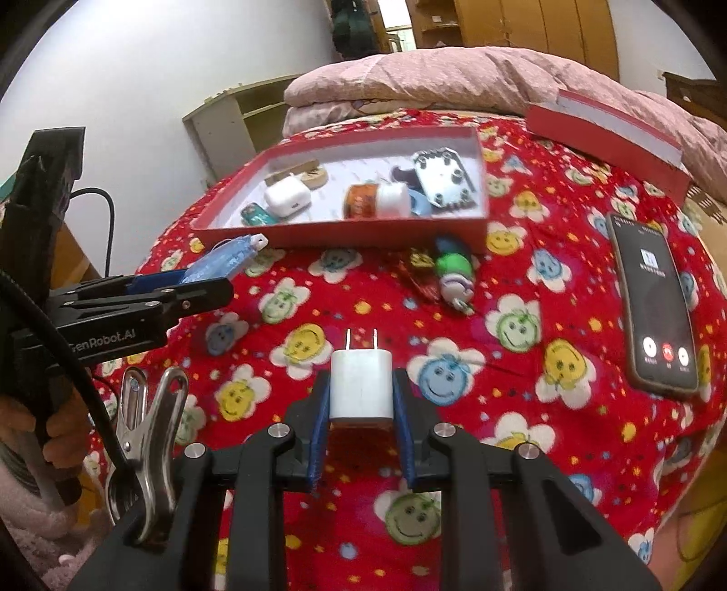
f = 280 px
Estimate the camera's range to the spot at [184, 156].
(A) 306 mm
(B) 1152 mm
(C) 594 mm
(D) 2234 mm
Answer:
(B)
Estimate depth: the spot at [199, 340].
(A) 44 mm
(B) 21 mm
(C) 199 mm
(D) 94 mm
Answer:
(C)
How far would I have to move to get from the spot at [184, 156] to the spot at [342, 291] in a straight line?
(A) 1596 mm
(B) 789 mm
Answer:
(A)
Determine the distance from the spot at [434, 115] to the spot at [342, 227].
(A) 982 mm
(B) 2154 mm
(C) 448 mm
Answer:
(C)
